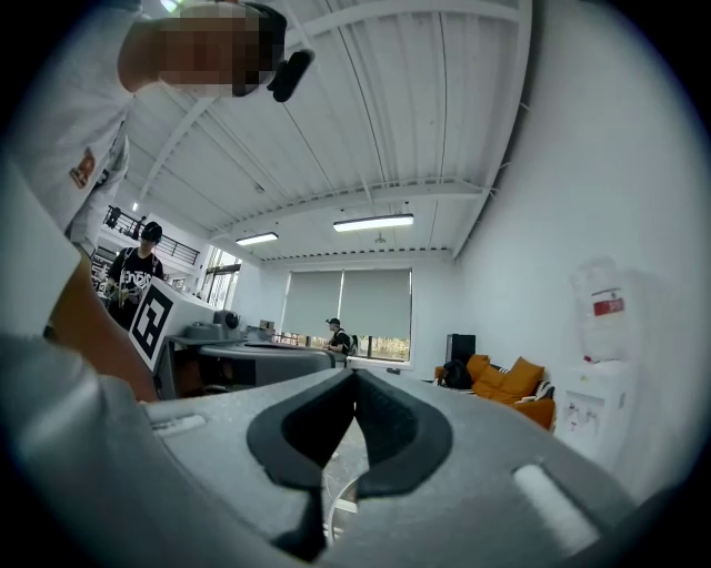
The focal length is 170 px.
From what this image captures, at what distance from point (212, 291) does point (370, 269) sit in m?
5.820

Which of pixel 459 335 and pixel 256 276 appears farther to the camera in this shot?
pixel 256 276

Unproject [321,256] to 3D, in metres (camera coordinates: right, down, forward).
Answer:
(-0.959, -0.739, 4.491)

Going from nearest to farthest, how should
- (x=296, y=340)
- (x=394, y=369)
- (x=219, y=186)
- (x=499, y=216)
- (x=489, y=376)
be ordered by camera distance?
(x=489, y=376) < (x=499, y=216) < (x=219, y=186) < (x=394, y=369) < (x=296, y=340)

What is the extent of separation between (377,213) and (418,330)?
2547mm

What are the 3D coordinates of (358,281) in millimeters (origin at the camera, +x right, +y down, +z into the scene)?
(40, -65, 4240)

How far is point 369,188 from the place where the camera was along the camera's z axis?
7.249ft

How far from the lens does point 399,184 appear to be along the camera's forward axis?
2107 millimetres

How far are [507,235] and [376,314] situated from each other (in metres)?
3.000

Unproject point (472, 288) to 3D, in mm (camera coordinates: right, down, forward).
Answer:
(2150, 97, 2748)

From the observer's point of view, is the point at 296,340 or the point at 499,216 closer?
the point at 499,216

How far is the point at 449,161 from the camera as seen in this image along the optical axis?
160.7cm

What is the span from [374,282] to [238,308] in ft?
15.032

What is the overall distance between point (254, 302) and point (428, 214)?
524.9cm

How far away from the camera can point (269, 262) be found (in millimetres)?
5047

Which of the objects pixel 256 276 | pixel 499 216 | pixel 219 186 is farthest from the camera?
pixel 256 276

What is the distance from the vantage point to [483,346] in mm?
2100

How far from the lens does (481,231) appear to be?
2274 mm

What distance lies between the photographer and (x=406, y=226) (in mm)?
3033

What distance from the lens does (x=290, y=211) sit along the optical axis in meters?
2.595

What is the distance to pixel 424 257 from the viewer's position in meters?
3.783

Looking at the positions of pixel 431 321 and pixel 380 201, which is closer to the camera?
pixel 380 201

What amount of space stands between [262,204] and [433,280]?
3.844 m
